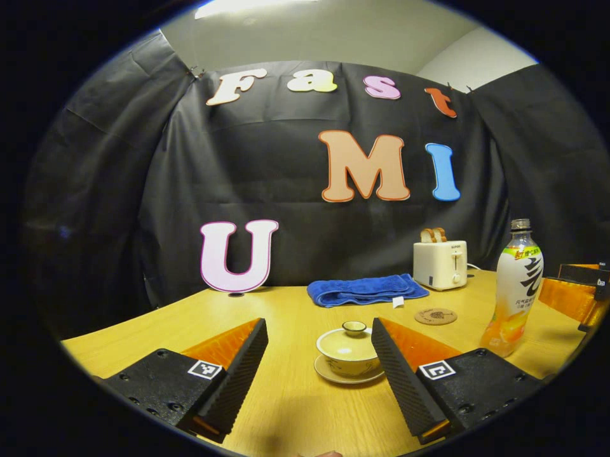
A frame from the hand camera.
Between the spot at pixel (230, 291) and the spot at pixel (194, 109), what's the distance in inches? 36.8 inches
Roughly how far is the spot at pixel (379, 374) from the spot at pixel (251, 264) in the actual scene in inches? approx 24.4 inches
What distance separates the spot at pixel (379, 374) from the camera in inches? It's 5.5 inches away.
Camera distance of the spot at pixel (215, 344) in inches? 3.5 inches from the camera.
